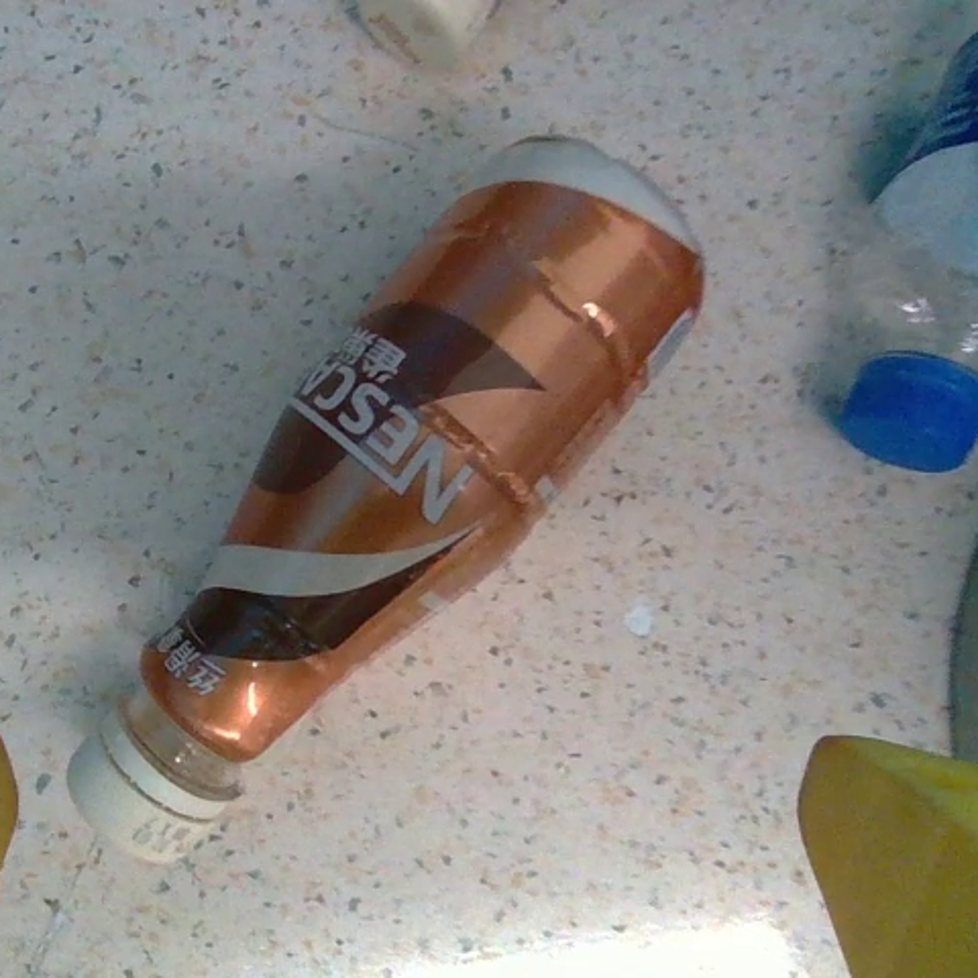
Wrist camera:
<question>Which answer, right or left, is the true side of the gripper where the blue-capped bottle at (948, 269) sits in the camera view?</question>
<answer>right</answer>
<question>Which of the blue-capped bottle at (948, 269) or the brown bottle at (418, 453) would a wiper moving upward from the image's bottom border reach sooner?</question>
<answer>the brown bottle</answer>
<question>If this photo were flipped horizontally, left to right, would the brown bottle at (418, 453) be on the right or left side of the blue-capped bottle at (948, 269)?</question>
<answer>right</answer>
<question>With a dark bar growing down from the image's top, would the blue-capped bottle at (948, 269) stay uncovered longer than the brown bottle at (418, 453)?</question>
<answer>no</answer>
